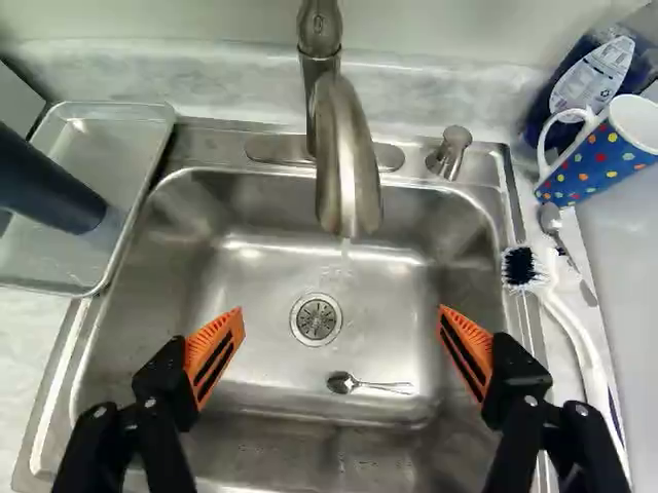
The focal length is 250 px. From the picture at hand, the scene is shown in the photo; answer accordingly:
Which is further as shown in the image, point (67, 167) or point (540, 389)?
point (67, 167)

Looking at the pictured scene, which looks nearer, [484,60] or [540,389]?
[540,389]

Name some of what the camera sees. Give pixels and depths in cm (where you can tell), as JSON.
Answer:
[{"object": "dark blue cup", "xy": [50, 190]}, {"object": "sink", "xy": [246, 358], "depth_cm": 49.6}, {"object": "small spoon", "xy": [370, 385], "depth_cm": 48.1}, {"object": "white brush", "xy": [570, 317], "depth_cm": 30.9}, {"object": "soap bottle", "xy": [595, 77], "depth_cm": 28.0}, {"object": "metal tray", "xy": [140, 144], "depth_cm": 40.4}]

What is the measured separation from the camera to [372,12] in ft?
1.03

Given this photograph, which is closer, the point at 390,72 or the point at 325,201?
the point at 325,201

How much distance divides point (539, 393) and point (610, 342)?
33.7cm

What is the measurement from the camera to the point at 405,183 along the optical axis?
15.68 inches

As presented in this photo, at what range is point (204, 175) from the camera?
408 millimetres

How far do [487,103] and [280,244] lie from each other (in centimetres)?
45.9

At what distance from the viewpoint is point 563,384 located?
29.8 cm

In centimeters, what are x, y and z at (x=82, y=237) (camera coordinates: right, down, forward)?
(-37.8, -2.8, 35.6)

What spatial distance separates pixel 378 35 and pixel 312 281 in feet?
1.43

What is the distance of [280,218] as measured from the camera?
1.664 feet

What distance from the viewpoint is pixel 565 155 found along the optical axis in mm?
325

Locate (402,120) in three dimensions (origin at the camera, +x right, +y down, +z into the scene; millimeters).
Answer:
(111, -235, 422)

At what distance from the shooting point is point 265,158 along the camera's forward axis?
1.314ft

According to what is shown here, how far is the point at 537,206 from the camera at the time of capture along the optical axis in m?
0.38

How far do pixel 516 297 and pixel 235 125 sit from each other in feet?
1.71
